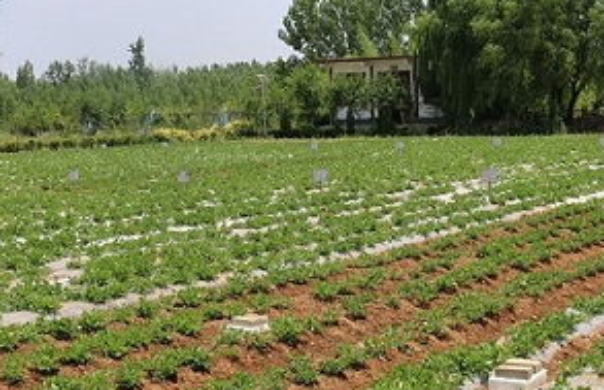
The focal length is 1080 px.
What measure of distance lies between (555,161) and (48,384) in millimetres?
24826

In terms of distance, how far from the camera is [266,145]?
2008 inches

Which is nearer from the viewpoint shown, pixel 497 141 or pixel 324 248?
pixel 324 248

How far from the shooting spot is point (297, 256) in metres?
15.6

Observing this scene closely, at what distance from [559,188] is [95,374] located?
16.5 m

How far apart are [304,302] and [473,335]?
2323 millimetres

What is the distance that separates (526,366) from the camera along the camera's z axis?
9154 mm

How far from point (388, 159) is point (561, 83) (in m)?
27.5

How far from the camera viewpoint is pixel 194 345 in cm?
1063

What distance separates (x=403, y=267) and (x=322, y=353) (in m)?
4.53

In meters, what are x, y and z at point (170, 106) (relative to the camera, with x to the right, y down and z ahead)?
(-9.69, -6.52, 79.79)

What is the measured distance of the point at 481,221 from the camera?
19.3 meters

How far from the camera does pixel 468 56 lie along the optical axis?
197 feet

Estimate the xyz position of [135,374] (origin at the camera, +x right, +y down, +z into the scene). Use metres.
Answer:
(-1.46, 1.57, 9.43)

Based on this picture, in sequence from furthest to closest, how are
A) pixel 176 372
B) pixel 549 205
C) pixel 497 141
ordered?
1. pixel 497 141
2. pixel 549 205
3. pixel 176 372

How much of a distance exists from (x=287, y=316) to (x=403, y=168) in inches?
750

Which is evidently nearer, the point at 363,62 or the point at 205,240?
the point at 205,240

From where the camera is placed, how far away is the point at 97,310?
1215 centimetres

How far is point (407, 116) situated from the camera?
6671cm

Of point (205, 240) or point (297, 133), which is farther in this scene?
point (297, 133)

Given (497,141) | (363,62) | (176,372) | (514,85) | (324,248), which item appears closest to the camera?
(176,372)

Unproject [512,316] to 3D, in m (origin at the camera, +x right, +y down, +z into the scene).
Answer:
(2.37, 1.37, 12.03)

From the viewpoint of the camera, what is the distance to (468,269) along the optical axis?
1404 cm
